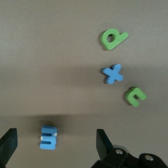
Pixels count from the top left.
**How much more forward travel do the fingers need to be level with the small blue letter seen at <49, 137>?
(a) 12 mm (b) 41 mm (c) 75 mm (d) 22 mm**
b

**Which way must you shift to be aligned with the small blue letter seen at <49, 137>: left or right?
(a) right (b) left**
b

